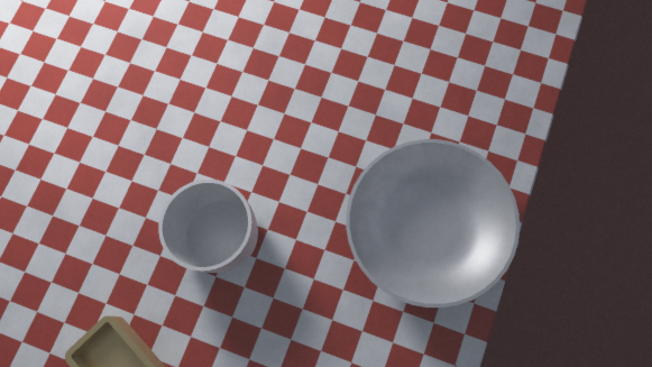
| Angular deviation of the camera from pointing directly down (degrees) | 18 |
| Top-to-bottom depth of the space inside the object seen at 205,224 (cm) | 4.3 |
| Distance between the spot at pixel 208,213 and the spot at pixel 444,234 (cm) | 21.4 |
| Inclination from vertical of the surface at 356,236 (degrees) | 34 |
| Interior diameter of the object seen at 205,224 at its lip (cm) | 7.0 |
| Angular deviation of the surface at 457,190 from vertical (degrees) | 61 |
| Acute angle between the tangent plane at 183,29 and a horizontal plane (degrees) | 0 |
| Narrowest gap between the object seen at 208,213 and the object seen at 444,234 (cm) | 7.6 |
